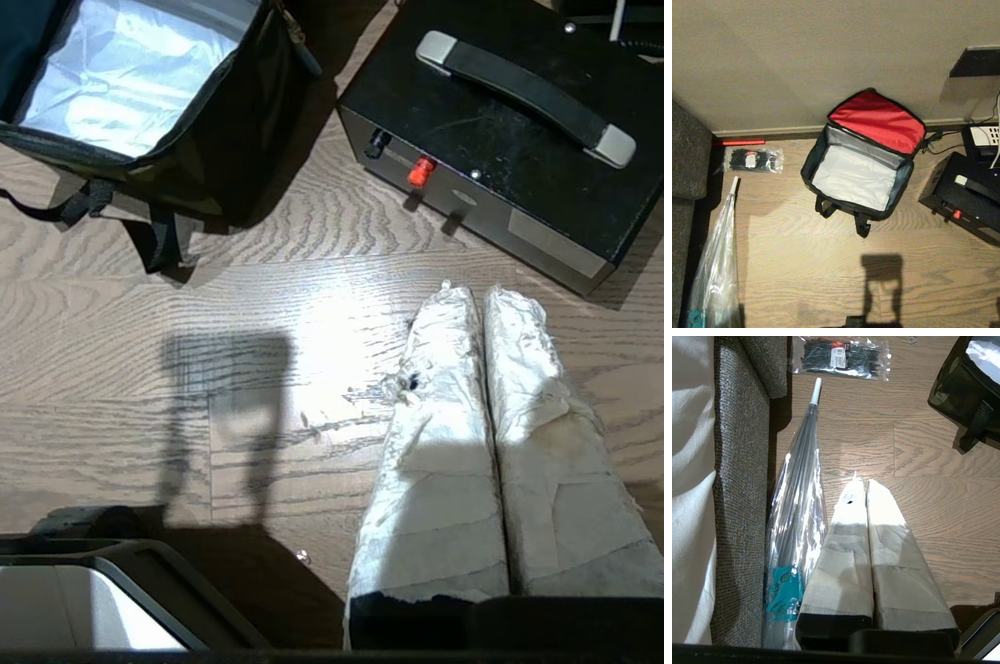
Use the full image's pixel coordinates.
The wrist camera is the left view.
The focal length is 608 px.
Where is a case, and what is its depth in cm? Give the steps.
Position in the image: (529, 133)
Edge pixels: (382, 41), (656, 202)
Size in pixels = sqrt((656 - 382)**2 + (202 - 41)**2) = 318 px
True size ~ 27.0 cm
Distance = focal length * true size / size in pixels = 608 * 27.0 / 318 = 51.6 cm
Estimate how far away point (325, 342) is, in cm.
64.0
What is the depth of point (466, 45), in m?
0.50
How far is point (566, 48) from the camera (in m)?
0.51
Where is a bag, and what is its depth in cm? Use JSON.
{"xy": [101, 105], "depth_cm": 67.6}
